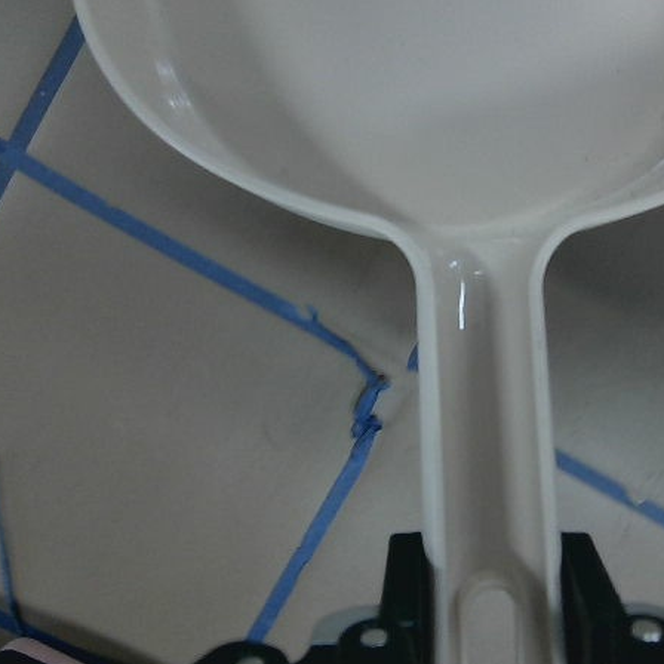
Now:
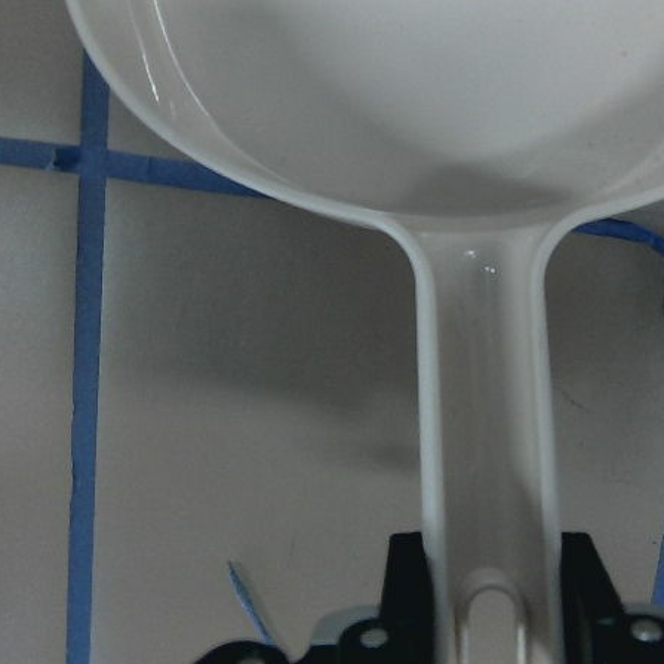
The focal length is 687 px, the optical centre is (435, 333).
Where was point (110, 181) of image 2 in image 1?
[17, 173]
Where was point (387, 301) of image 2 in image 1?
[173, 326]
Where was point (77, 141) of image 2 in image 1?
[8, 138]
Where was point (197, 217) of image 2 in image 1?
[68, 220]
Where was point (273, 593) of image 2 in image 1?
[14, 488]
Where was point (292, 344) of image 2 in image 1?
[98, 328]
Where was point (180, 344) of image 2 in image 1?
[20, 296]
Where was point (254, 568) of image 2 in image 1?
[7, 465]
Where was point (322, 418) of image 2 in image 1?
[97, 384]
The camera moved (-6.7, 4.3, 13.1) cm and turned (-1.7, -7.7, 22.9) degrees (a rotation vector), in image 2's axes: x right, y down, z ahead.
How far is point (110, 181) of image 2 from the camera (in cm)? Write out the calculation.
Match in image 1: (17, 173)
Lens distortion: small
Without the rotation = (17, 173) rotated by (1.7, 7.7, -22.9) degrees = (101, 311)
Shift in y = 311 - 181 = 130 px
Pixels from centre = 311 - 333 = -22 px
Depth = (focal length × move down - pixels from centre × move ahead) / shift = (687 × 4.3 - (-22) × 13.1) / 130 = (2954.1 - (-288.2)) / 130 = 3242.3 / 130 = 24.9 cm
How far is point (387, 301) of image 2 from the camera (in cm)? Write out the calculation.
Match in image 1: (173, 326)
Lens distortion: small
Without the rotation = (173, 326) rotated by (1.7, 7.7, -22.9) degrees = (285, 387)
Shift in x = 285 - 387 = -102 px
Pixels from centre = 285 - 435 = -150 px
Depth = (focal length × move right - pixels from centre × move ahead) / shift = (687 × (-6.7) - (-150) × 13.1) / (-102) = (-4602.9 - (-1965)) / (-102) = -2637.9 / (-102) = 25.9 cm
